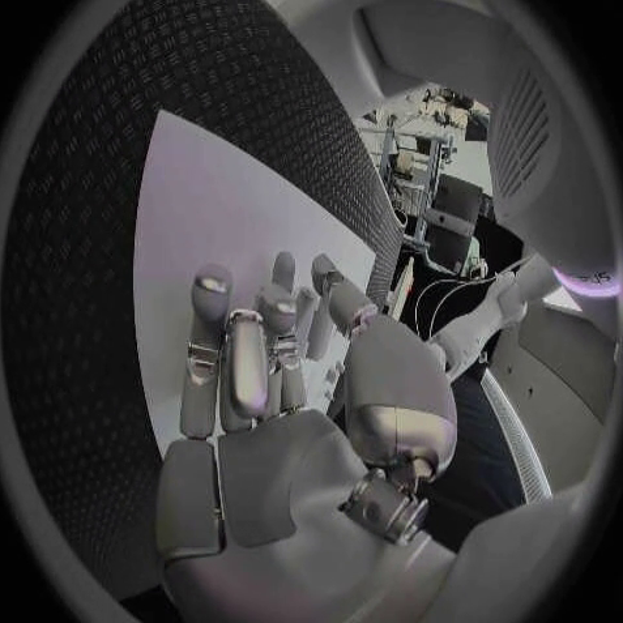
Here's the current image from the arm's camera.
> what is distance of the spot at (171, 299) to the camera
0.079 m.
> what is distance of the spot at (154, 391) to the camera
0.080 m.
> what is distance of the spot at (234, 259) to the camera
0.105 m.
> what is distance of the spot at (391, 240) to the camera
0.464 m.
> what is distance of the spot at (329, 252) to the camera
0.198 m.
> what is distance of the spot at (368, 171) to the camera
0.227 m.
